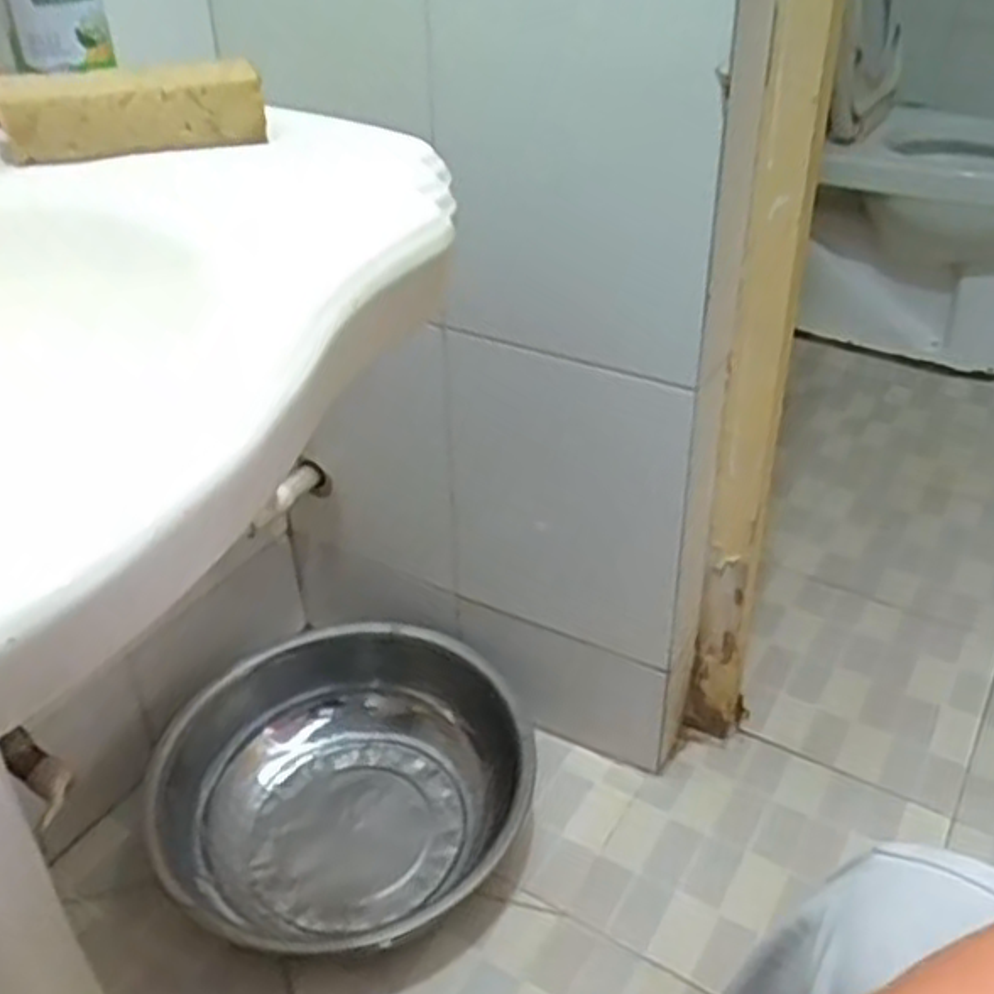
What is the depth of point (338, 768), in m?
0.959
